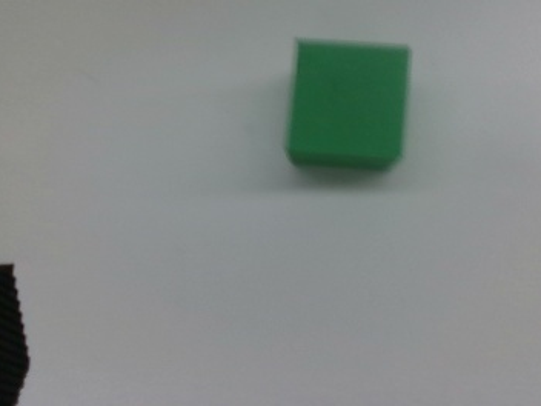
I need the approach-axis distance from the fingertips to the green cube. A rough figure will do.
The remaining forward travel before the fingers are even with the green cube is 0.18m.
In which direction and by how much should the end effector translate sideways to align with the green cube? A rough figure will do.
The left-right offset of the green cube with respect to the end effector is 0.02m to the right.
